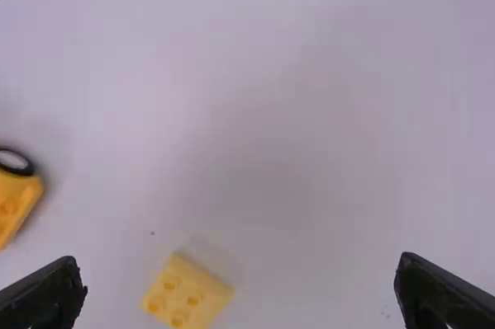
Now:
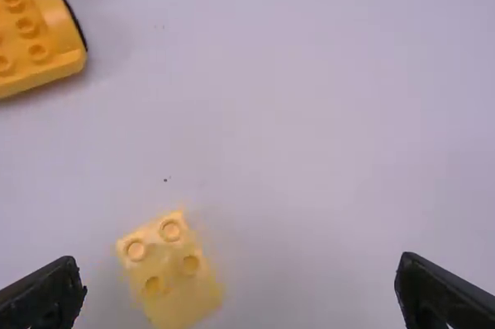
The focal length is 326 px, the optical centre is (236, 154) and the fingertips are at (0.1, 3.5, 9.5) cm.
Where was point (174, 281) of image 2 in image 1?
[190, 311]
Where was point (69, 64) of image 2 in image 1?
[31, 199]
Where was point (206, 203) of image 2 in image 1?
[189, 236]
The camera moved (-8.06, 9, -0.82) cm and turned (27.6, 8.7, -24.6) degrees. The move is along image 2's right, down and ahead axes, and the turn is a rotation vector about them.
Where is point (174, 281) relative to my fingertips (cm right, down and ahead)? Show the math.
Match in image 1: (190, 311)
Lens distortion: small
Corrected for the turn = (190, 311) rotated by (-27.6, -8.7, 24.6) degrees = (-40, 530)
Shift in y = 530 - 281 = 249 px
Pixels from centre = 530 - 154 = 376 px
Depth = (focal length · move down - pixels from centre · move ahead) / shift = (326 · 9 - 376 · (-0.82)) / 249 = (2934 - (-308.32)) / 249 = 3242.32 / 249 = 13.0 cm
Right of the camera = (x - centre x) · depth / focal length = (174 - 236) · 13.0 / 326 = -2.5 cm
Down from the camera = (y - centre y) · depth / focal length = (281 - 154) · 13.0 / 326 = 5.1 cm
Offset = (right, down, depth) - fingertips = (-2.5, 5.1, 13.0) - (0.1, 3.5, 9.5) = (-2.6, 1.6, 3.5) cm
Between the fingers? no
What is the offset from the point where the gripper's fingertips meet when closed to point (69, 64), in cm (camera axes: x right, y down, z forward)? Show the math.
Match in image 1: (31, 199)
Lens distortion: small
Corrected for the turn = (31, 199) rotated by (-27.6, -8.7, 24.6) degrees = (-120, 259)
Shift in y = 259 - 64 = 195 px
Pixels from centre = 259 - 154 = 105 px
Depth = (focal length · move down - pixels from centre · move ahead) / shift = (326 · 9 - 105 · (-0.82)) / 195 = (2934 - (-86.1)) / 195 = 3020.1 / 195 = 15.5 cm
Right of the camera ≈ -8.1 cm
Down from the camera ≈ -4.4 cm
Offset = (right, down, depth) - fingertips = (-8.1, -4.4, 15.5) - (0.1, 3.5, 9.5) = (-8.2, -7.9, 6.0) cm
Between the fingers? no
